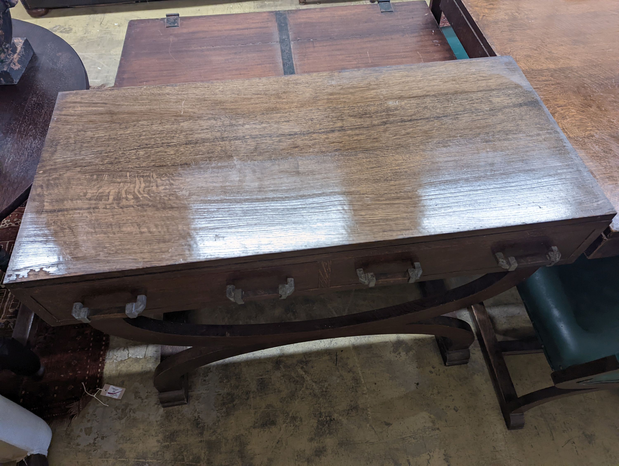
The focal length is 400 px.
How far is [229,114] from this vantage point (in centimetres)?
107

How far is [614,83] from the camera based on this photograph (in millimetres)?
1261

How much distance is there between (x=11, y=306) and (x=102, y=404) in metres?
0.65

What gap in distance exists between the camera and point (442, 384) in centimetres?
162

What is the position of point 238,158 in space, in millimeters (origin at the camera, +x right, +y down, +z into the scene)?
(-173, -181, 975)

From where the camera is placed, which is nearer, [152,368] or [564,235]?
[564,235]

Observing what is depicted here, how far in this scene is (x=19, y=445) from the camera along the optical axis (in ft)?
4.29

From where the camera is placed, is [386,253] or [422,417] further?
[422,417]

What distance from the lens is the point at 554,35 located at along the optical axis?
1.44 m

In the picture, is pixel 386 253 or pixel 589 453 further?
pixel 589 453

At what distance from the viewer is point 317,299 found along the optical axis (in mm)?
1842

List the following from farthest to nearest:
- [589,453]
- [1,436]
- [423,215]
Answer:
[589,453], [1,436], [423,215]

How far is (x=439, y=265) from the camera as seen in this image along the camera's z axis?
99cm

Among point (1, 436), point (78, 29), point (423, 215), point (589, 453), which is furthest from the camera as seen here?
point (78, 29)

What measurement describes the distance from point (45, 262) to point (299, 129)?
640 mm

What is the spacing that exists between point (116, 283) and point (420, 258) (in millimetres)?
684

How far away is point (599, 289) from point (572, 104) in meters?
0.56

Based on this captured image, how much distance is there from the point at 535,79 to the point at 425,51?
23.2 inches

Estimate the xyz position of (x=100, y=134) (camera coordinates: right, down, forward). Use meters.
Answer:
(-0.52, -0.25, 1.01)

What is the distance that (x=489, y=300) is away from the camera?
183 centimetres

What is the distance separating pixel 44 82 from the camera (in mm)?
1559

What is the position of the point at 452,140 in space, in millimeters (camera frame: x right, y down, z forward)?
(357, -231, 1007)

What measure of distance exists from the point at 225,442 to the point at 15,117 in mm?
1411
